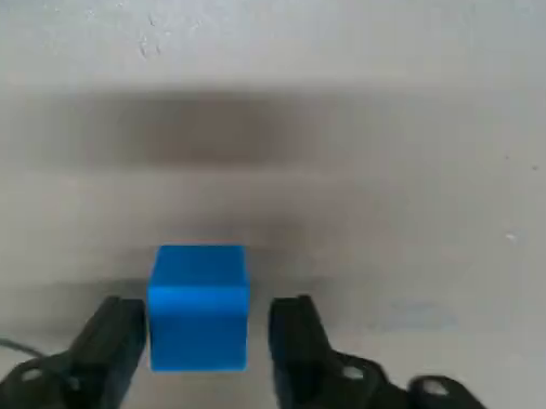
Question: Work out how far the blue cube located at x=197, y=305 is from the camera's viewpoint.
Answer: Its depth is about 0.140 m.

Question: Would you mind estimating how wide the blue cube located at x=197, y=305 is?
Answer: About 0.034 m, judging by the image.

